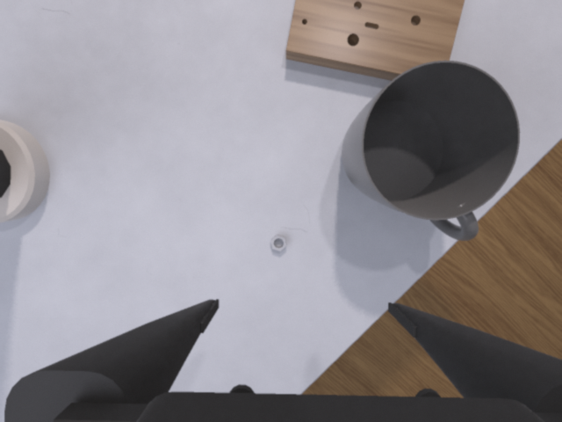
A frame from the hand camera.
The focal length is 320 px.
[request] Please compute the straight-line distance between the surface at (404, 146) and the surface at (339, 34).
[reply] Approximately 4.1 inches.
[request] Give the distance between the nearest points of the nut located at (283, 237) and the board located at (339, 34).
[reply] Approximately 5.8 inches.
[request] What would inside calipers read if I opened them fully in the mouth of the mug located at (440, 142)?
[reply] Approximately 3.5 inches.
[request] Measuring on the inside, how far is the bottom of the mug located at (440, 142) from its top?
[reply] Approximately 3.3 inches.
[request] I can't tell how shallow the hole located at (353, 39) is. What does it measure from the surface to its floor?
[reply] Approximately 0.5 inches.
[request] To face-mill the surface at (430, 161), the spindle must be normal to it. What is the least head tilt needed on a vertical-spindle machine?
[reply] Approximately 0°.
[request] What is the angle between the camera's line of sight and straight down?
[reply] Approximately 7°.
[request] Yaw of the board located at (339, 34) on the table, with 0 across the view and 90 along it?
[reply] Approximately 11°.
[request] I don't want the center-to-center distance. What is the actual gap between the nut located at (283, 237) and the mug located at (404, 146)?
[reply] Approximately 2.9 inches.
